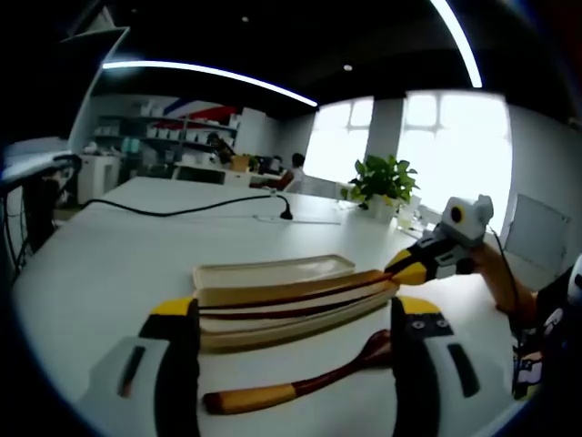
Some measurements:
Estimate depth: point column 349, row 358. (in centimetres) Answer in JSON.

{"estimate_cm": 12.1}

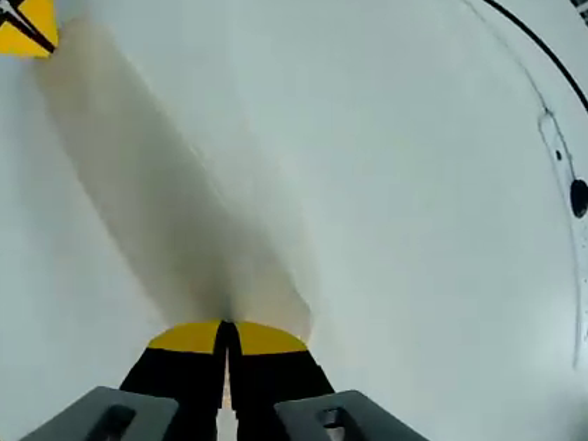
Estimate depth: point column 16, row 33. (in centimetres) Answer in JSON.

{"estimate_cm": 8.3}

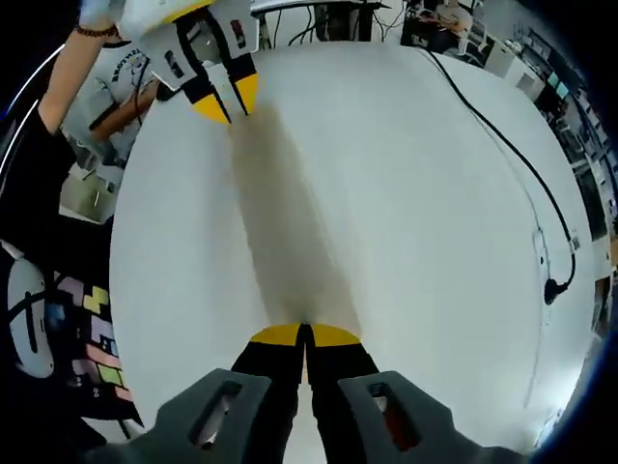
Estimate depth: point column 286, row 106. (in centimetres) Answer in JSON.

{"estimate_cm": 21.6}

